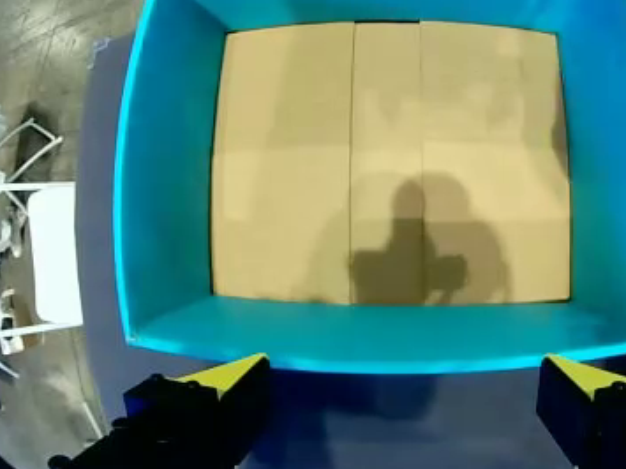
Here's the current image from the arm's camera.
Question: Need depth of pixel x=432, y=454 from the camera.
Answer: 34cm.

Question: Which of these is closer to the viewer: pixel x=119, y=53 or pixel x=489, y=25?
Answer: I'd say pixel x=489, y=25.

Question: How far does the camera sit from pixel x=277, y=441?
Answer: Depth: 38cm.

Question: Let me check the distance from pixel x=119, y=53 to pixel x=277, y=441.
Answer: It's about 52cm.

